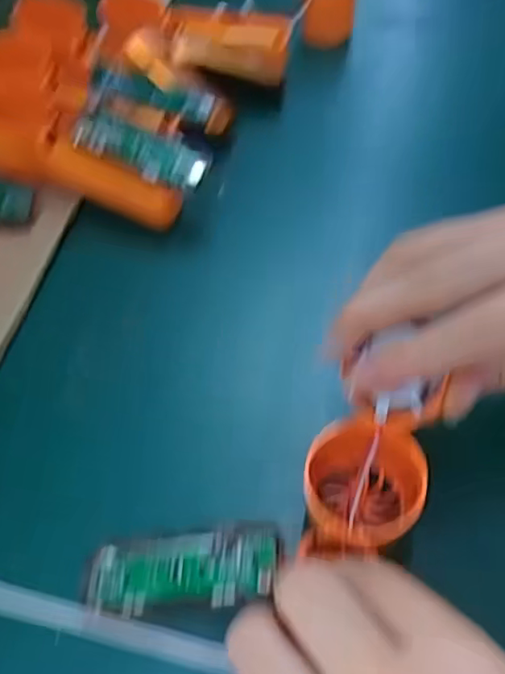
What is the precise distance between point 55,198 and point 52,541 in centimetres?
19.4

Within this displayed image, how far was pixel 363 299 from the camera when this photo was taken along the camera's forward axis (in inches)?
8.05

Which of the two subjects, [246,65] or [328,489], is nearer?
[328,489]

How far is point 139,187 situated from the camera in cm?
32.5

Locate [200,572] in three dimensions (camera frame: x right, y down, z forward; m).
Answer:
(-0.021, 0.094, 0.218)

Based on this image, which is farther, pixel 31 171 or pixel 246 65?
pixel 246 65

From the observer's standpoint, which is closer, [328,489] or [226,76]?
[328,489]

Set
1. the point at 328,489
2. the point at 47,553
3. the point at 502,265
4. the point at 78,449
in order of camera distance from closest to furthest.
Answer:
1. the point at 502,265
2. the point at 328,489
3. the point at 47,553
4. the point at 78,449

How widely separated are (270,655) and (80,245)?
0.257 metres

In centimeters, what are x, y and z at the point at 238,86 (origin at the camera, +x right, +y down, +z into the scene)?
(-1.0, -16.5, 39.1)

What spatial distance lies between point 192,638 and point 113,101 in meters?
0.294

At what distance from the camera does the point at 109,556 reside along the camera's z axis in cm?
23.0

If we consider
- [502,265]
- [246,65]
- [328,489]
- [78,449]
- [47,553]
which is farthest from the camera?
[246,65]

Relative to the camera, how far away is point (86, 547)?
1.011ft

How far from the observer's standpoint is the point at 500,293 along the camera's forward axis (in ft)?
0.596

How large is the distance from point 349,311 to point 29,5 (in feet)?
1.017

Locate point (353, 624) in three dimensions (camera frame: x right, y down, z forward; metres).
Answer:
(0.026, 0.073, 0.137)

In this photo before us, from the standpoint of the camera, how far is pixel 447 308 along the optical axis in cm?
18.8

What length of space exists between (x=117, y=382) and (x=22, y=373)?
0.059 m

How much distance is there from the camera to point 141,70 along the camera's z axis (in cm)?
36.3

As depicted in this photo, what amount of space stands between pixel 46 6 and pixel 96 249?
0.165 meters

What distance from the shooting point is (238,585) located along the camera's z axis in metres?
0.206

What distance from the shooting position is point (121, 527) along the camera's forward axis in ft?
1.081
